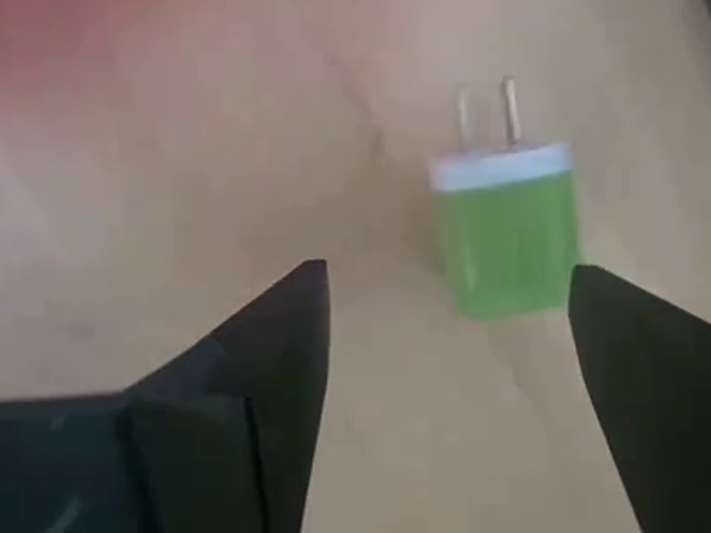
[request] how much further does the gripper need to advance to be level with the small green plug cube
a. 110 mm b. 33 mm c. 203 mm d. 60 mm
[reply] b
